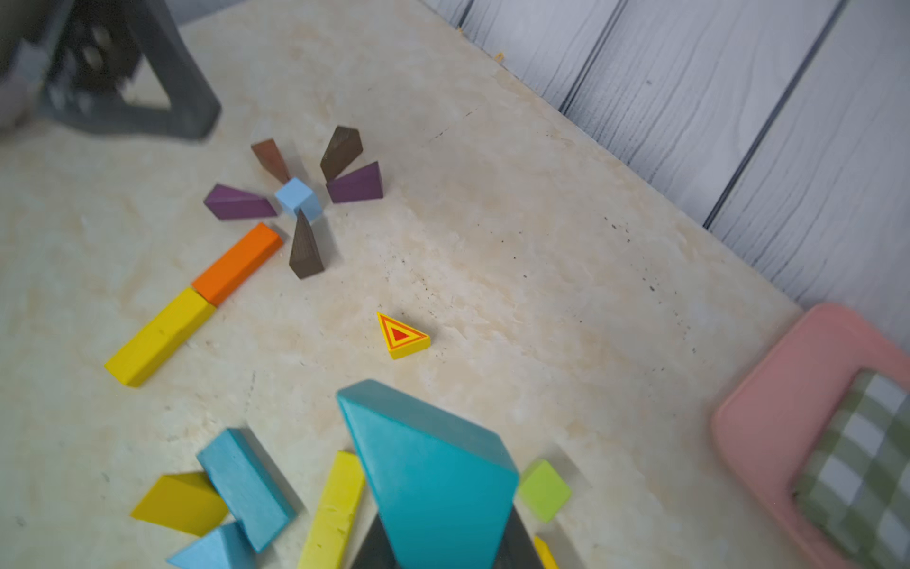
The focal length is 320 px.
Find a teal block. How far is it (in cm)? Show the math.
Position in the image: (443, 447)
Edges: (373, 494), (504, 446)
Apparent size = sqrt((504 - 373)^2 + (494 - 446)^2) = 140 px
Physical size: about 3.0 cm
Distance from the camera = focal length * physical size / apparent size = 320 * 3.0 / 140 = 6.9 cm
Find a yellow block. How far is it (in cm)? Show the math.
Position in the image: (153, 344)
Edges: (147, 324), (173, 351)
Apparent size = sqrt((173 - 147)^2 + (351 - 324)^2) = 37 px
Physical size: about 3.3 cm
Distance from the camera = focal length * physical size / apparent size = 320 * 3.3 / 37 = 28.5 cm
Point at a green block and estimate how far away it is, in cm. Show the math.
Position in the image: (545, 492)
Edges: (525, 504), (559, 476)
Apparent size = sqrt((559 - 525)^2 + (504 - 476)^2) = 44 px
Physical size: about 3.2 cm
Distance from the camera = focal length * physical size / apparent size = 320 * 3.2 / 44 = 23.3 cm
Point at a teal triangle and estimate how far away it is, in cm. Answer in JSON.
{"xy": [222, 550], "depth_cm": 22.2}
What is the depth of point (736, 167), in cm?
34.1
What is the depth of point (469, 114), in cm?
42.9
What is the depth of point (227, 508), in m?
0.25
